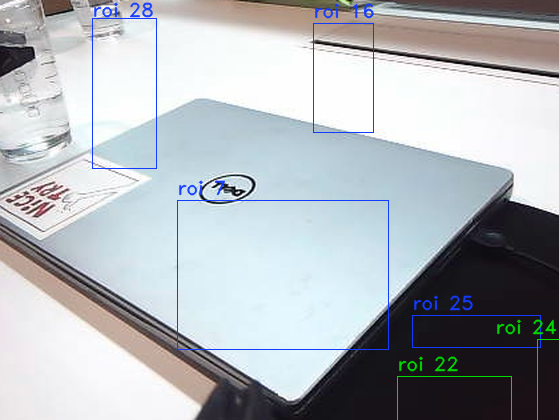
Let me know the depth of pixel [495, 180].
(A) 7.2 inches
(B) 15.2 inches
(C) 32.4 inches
B
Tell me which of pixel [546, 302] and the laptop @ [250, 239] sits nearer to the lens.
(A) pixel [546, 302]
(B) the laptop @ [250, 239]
A
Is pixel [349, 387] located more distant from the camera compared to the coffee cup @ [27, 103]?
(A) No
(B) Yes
A
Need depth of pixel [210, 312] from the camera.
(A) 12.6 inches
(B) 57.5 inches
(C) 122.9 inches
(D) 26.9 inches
A
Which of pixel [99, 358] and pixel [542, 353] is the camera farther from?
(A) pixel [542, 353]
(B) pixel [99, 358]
B
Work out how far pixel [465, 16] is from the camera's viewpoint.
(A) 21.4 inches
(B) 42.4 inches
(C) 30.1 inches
C
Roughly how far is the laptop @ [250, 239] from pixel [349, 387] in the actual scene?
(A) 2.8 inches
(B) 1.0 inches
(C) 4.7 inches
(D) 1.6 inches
C
